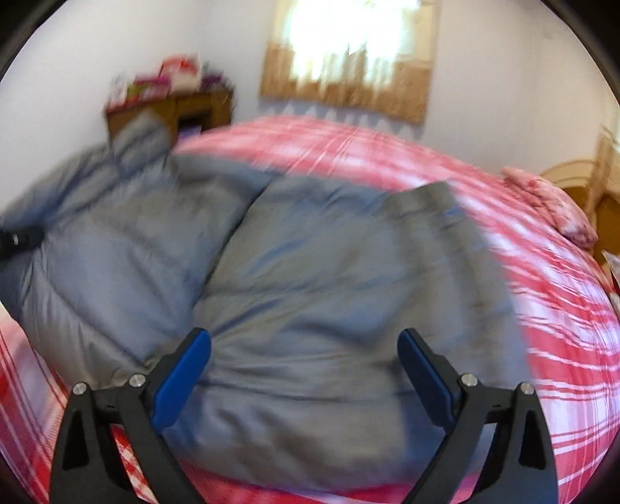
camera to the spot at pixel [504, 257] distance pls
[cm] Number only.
29.8
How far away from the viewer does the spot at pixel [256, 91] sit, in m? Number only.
1.880
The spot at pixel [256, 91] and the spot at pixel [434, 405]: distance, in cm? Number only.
258.9
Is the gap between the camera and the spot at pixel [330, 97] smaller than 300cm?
yes
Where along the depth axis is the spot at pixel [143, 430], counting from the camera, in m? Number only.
0.040
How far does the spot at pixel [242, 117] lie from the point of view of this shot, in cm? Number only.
209.7
